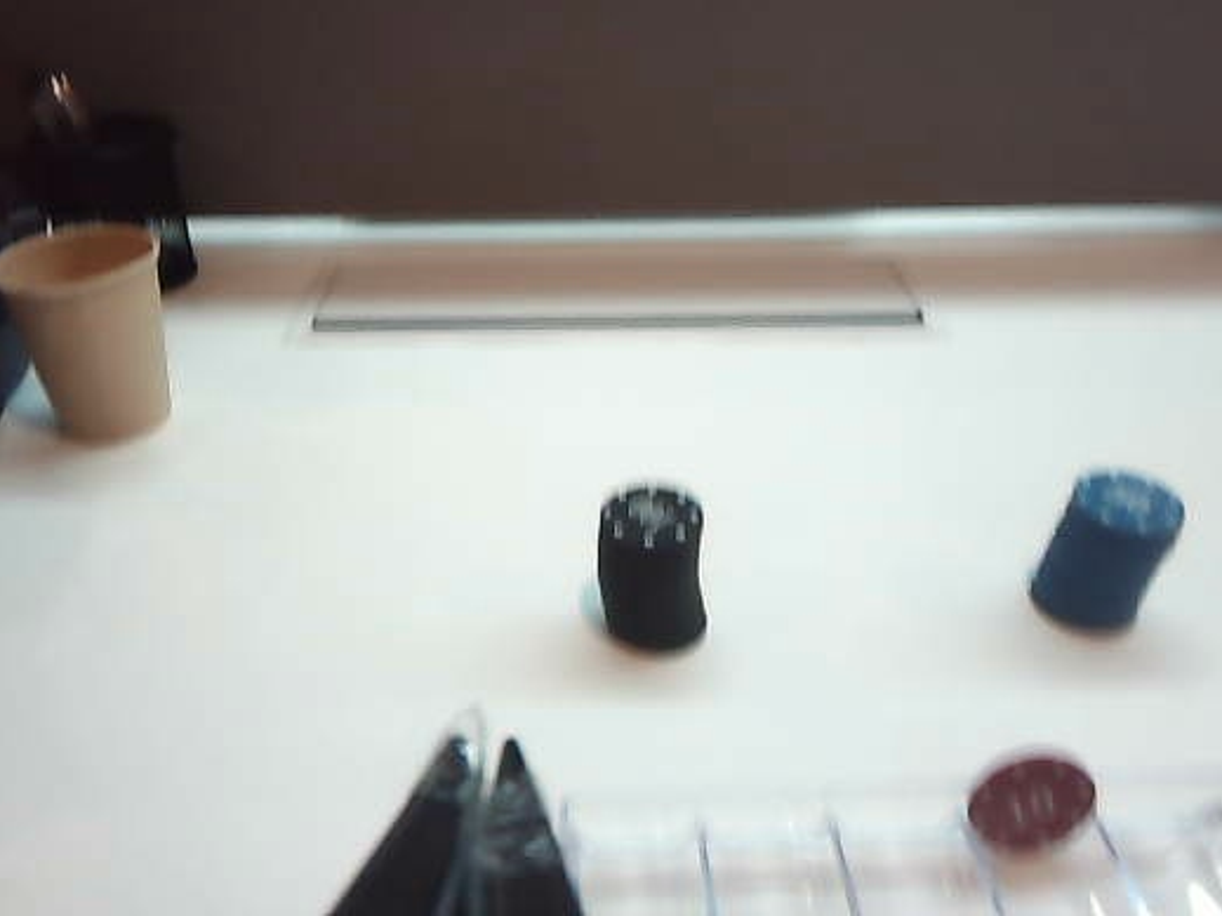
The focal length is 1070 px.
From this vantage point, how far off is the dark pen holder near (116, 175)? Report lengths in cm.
The depth is 64.7 cm.

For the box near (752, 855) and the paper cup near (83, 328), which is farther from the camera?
That's the paper cup.

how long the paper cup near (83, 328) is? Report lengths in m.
That's around 0.108 m.

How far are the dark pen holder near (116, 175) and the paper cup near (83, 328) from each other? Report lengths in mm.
approx 187 mm

